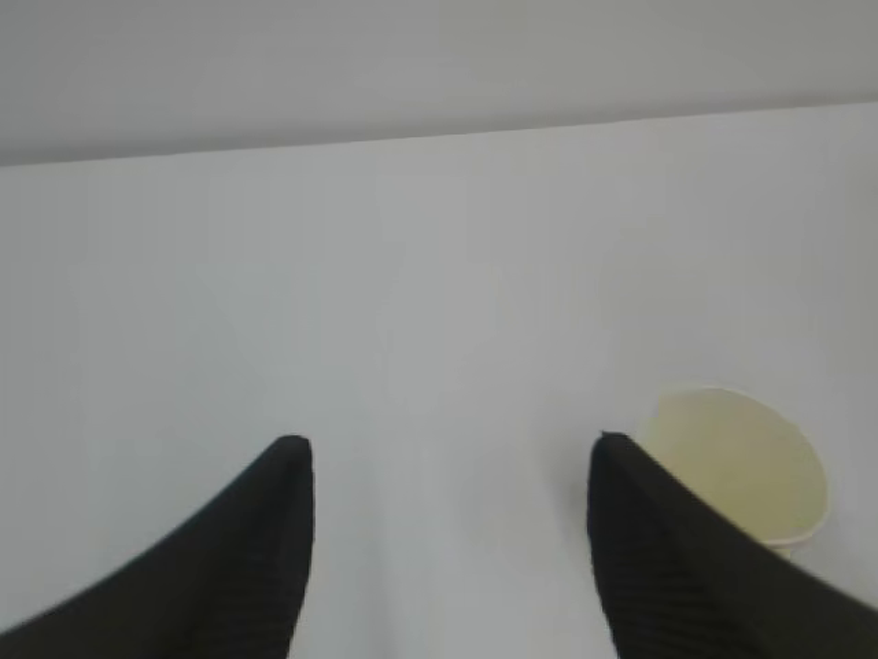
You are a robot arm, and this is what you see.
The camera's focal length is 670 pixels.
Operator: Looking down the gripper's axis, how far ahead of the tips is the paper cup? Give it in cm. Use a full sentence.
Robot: Only counting the approach direction, the paper cup is forward of the fingertip plane by 14.8 cm.
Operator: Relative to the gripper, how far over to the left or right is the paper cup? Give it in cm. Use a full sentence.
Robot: Lining my fingers up with the paper cup takes a sideways move of 13.1 cm right.
